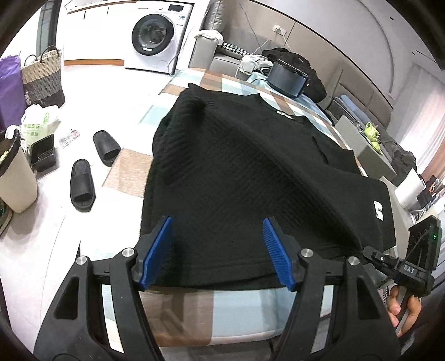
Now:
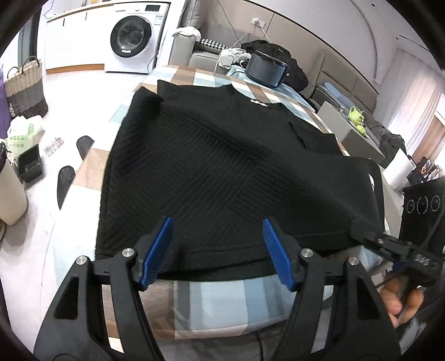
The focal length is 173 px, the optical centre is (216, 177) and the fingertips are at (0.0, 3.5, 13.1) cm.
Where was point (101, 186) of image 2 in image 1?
[142, 193]
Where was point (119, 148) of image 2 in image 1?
[165, 156]
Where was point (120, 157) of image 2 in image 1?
[165, 166]
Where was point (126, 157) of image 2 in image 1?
[172, 166]
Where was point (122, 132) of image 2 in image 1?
[169, 139]
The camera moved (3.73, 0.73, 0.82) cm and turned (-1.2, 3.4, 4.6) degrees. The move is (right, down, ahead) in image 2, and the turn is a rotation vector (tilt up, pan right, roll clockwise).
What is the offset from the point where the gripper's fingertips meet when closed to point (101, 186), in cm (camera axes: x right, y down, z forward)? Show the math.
In image 1: (142, 193)
Lens distortion: too large to triangulate
Depth ≈ 17.1 cm
Right of the camera ≈ -13.7 cm
Down from the camera ≈ 1.1 cm
Offset = (right, down, depth) - fingertips = (-13.7, 1.1, 17.1) - (0.0, 3.5, 13.1) = (-13.7, -2.4, 4.0) cm
If I closed now, would that point be between the fingertips? no
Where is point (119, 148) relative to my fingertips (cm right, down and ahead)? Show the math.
In image 1: (165, 156)
Lens distortion: too large to triangulate
Depth ≈ 17.4 cm
Right of the camera ≈ -11.2 cm
Down from the camera ≈ -3.3 cm
Offset = (right, down, depth) - fingertips = (-11.2, -3.3, 17.4) - (0.0, 3.5, 13.1) = (-11.2, -6.8, 4.3) cm
If I closed now, would that point be between the fingertips? no
